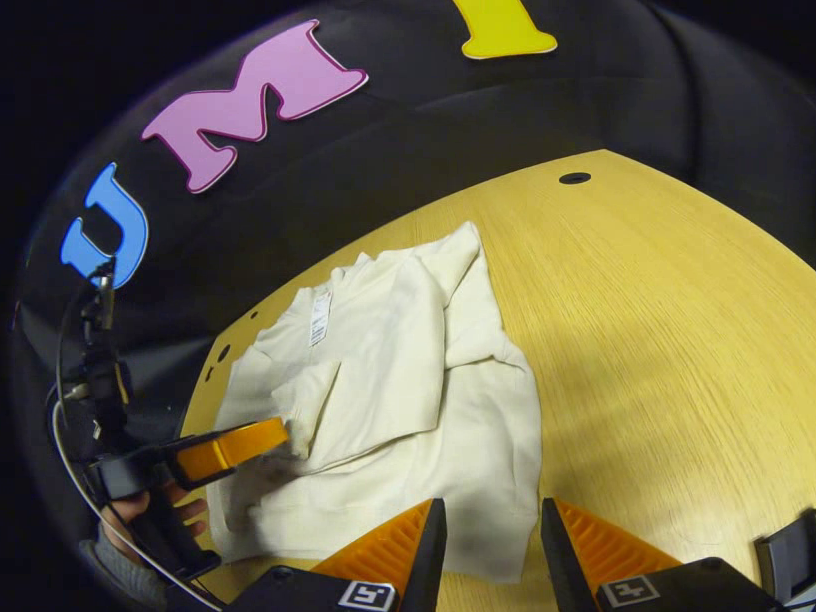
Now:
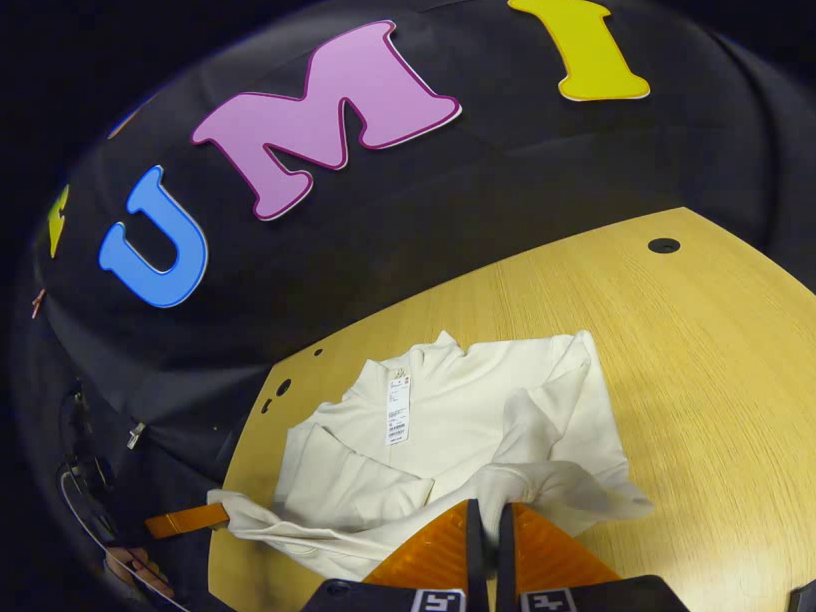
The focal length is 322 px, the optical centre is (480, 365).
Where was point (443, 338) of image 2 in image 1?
[361, 258]
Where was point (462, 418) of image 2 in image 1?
[367, 310]
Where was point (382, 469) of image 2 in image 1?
[302, 367]
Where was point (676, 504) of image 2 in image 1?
[551, 343]
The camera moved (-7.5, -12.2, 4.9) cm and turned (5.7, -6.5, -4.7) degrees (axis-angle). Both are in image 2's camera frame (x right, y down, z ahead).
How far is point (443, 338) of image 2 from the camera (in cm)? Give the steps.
Match in image 1: (361, 258)
Lens distortion: too large to triangulate
Depth by eye ≈ 49.4 cm
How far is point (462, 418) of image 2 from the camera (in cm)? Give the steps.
Match in image 1: (367, 310)
Lens distortion: too large to triangulate
Depth by eye ≈ 37.4 cm
